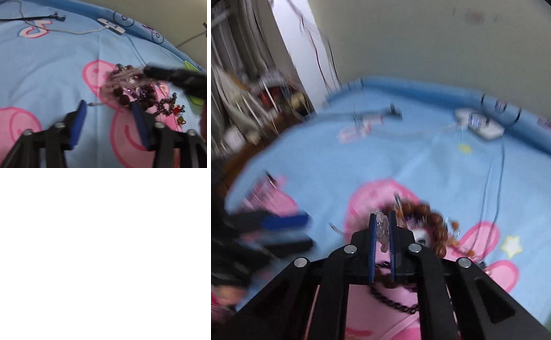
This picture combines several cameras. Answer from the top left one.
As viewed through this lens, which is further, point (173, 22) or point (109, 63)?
point (173, 22)

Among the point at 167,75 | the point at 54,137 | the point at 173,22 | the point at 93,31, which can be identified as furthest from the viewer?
the point at 173,22

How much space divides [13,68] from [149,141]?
0.191 metres

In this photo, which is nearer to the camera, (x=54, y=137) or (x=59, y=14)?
(x=54, y=137)

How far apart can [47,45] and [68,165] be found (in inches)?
7.72

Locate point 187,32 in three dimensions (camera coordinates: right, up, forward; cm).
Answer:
(39.5, 23.7, 38.9)

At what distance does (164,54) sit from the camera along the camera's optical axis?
0.397 metres

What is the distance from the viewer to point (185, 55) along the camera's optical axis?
0.450 metres

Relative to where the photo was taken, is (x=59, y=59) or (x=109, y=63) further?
(x=109, y=63)

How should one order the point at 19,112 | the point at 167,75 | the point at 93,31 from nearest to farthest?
the point at 19,112, the point at 167,75, the point at 93,31

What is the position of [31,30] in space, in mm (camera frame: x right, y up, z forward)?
(-162, 114, 193)

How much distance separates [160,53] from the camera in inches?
15.17

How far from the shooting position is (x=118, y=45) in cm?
28.5

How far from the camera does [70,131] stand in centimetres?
7.5

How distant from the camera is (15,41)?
0.160m

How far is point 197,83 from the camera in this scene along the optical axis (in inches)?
3.67

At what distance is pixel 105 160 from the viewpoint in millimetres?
117

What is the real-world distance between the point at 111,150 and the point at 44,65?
0.157 meters

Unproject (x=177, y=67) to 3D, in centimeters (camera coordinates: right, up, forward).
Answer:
(30.3, 6.5, 39.1)

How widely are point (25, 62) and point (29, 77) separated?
0.104ft

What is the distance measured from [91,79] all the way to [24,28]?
0.197 meters

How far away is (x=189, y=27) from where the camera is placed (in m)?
0.364

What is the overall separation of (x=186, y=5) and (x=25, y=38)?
55.4 cm
